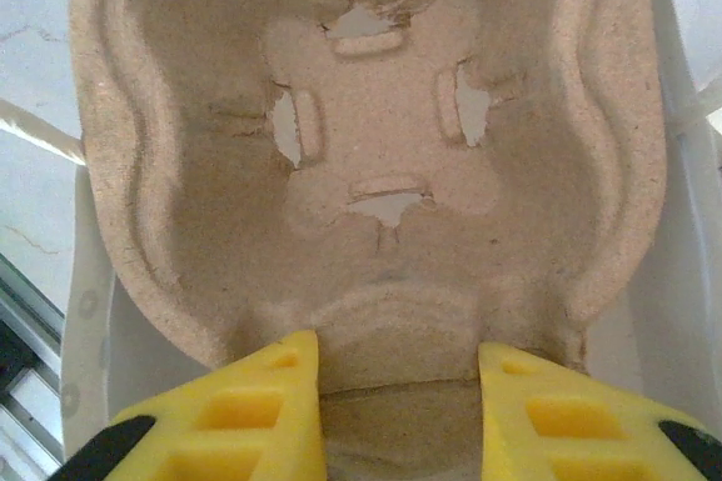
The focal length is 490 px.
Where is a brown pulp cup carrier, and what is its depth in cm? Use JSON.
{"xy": [376, 164], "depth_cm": 12.6}
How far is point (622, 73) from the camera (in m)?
0.086
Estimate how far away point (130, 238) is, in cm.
8.8
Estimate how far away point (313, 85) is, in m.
0.125
